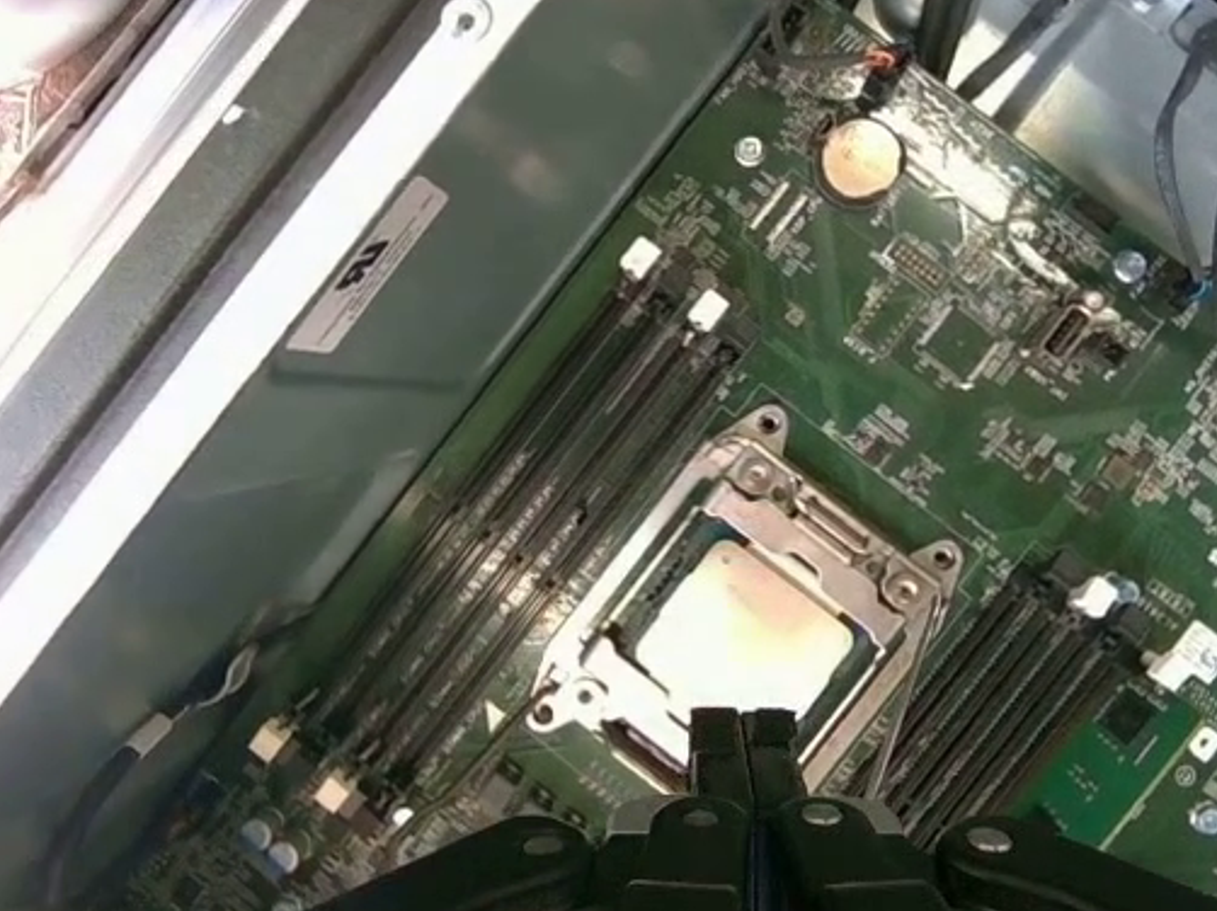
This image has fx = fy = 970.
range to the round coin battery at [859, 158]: 23.9 cm
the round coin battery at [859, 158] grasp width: 2.3 cm
